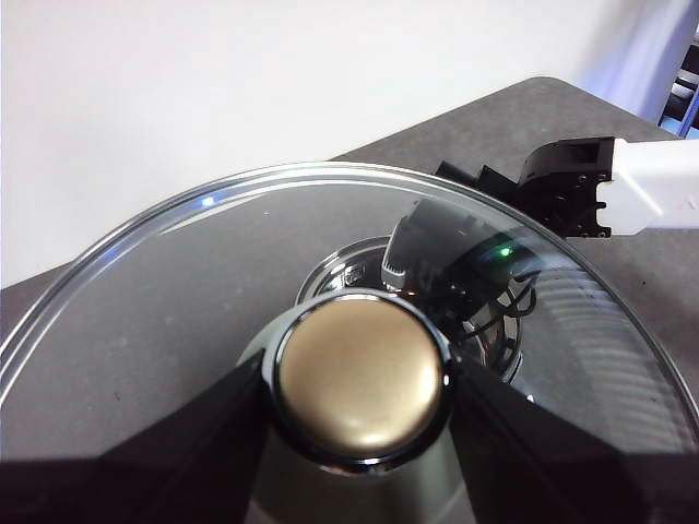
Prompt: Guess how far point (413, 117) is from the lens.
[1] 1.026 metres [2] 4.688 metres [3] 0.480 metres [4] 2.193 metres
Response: [1] 1.026 metres

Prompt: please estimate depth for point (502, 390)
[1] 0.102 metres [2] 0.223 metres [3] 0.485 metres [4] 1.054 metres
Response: [1] 0.102 metres

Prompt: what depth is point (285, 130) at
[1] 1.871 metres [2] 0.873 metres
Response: [2] 0.873 metres

